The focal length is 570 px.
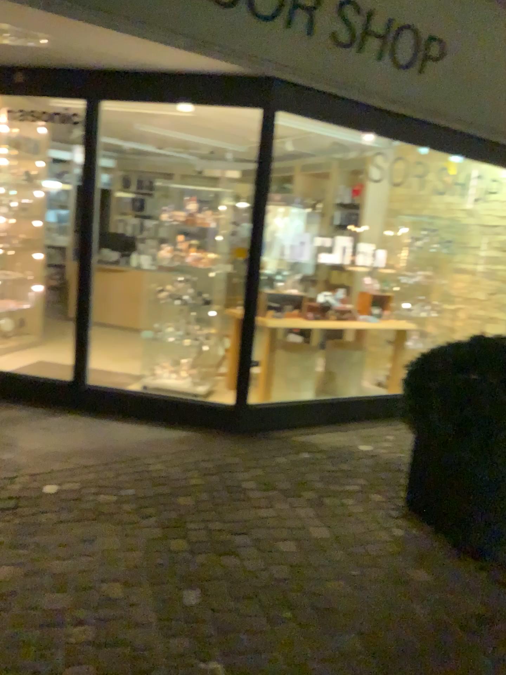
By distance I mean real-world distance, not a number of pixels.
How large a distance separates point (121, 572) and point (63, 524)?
1.46ft

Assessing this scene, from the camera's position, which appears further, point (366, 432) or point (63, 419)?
point (366, 432)

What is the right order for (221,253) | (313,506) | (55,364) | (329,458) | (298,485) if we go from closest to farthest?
1. (313,506)
2. (298,485)
3. (329,458)
4. (55,364)
5. (221,253)

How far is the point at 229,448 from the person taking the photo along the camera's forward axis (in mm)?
3643

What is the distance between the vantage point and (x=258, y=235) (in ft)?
12.5

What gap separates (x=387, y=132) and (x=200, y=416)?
2.46 m

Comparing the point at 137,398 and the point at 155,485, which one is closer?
the point at 155,485

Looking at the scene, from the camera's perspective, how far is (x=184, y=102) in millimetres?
3742

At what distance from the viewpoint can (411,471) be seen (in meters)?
3.08

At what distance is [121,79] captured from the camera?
3.77 meters

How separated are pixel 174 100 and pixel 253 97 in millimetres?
534

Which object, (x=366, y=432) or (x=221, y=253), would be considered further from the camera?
(x=221, y=253)

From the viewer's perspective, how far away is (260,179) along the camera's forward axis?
12.1 ft

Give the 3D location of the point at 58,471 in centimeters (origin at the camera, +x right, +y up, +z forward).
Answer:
(-105, -77, 307)

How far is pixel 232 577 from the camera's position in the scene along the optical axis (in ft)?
7.60

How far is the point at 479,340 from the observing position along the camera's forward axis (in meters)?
2.78

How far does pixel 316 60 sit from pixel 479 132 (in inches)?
65.2

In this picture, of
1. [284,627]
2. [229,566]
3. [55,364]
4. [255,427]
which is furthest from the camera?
[55,364]

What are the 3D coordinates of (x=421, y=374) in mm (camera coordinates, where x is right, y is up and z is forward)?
(852, -222, 2838)

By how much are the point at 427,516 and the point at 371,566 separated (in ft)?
2.00

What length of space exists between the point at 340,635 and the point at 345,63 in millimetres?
3347

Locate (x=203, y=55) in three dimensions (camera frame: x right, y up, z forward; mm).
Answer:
(-287, 1602, 3299)

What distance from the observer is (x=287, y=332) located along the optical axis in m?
4.82
